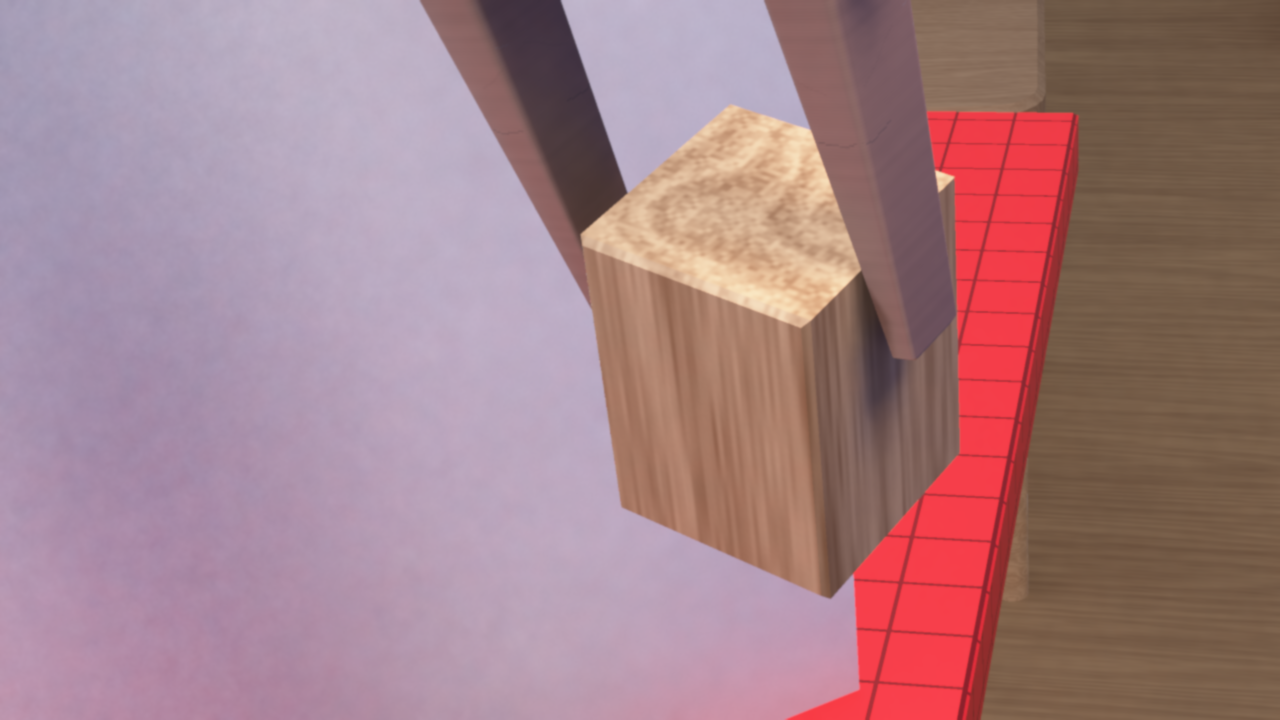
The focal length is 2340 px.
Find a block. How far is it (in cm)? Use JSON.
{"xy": [762, 359], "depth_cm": 36.2}
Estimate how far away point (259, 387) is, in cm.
52.7
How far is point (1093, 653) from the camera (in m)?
1.93
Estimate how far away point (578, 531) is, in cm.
58.6
